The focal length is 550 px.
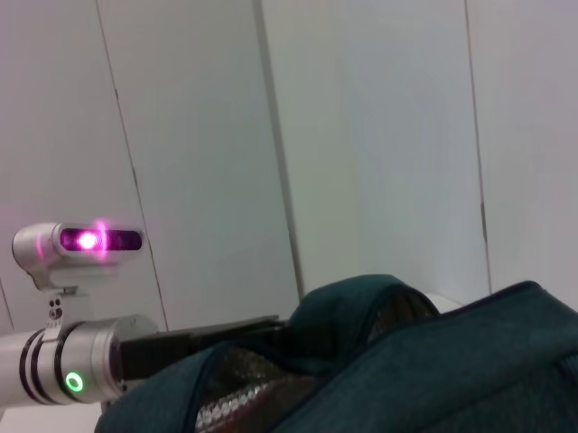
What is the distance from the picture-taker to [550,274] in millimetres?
552

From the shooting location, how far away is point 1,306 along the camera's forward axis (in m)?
1.21

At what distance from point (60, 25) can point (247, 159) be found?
466mm

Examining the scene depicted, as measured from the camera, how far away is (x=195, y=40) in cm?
117.5

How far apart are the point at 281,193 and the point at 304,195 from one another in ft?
0.40

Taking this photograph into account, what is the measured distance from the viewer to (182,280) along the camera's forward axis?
1303 millimetres

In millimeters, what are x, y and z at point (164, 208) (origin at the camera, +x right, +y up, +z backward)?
(-298, 21, -1250)

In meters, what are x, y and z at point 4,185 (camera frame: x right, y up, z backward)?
(-0.605, 0.068, -1.148)

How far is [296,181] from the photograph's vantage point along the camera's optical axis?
1240 mm

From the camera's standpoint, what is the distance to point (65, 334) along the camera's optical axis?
35.1cm

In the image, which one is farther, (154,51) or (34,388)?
(154,51)

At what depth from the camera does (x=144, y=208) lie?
123.8cm

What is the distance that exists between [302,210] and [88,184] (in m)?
0.47

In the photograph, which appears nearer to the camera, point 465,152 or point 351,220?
point 465,152

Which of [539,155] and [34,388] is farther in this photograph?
[539,155]

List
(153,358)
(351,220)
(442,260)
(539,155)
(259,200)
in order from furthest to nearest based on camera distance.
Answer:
1. (259,200)
2. (351,220)
3. (442,260)
4. (539,155)
5. (153,358)

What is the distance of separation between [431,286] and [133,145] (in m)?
0.73

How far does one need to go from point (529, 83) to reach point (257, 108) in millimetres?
799

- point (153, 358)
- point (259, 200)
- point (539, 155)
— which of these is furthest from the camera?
point (259, 200)

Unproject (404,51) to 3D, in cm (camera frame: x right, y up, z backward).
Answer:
(14.0, 21.5, -70.8)

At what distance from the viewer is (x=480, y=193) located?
62.6 cm

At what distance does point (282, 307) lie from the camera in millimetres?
1390

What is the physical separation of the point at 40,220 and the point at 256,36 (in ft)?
2.02
